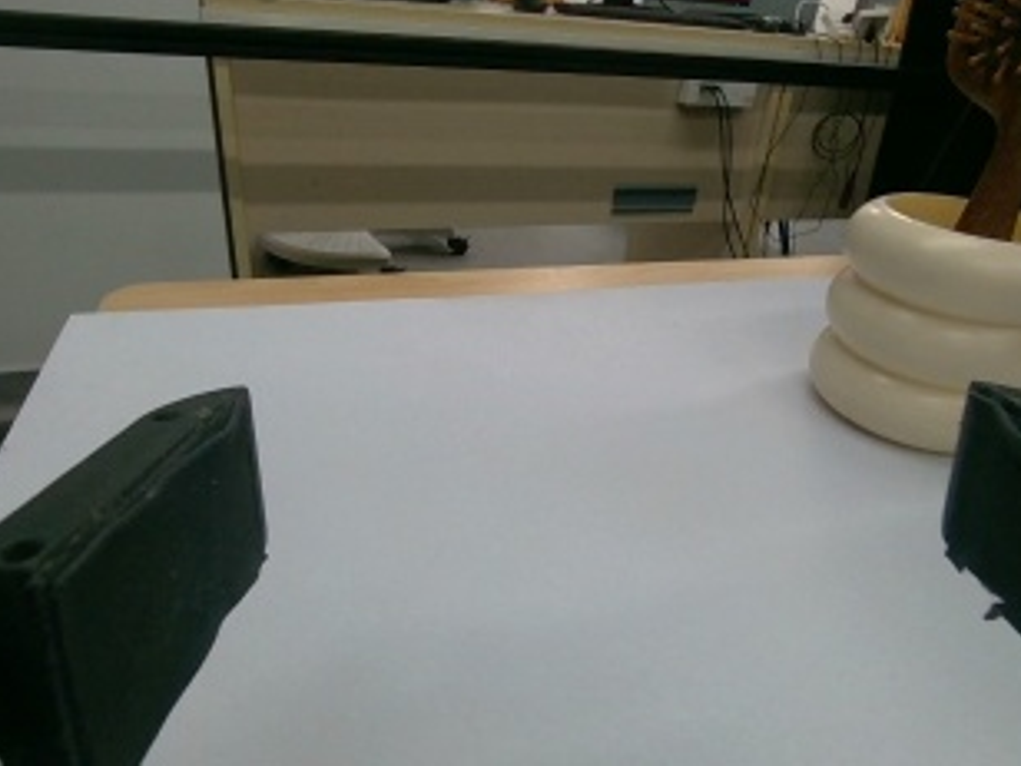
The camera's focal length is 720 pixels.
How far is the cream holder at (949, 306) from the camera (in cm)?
31.0
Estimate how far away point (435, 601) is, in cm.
22.2
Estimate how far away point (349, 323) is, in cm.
39.4
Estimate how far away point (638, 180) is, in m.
1.582
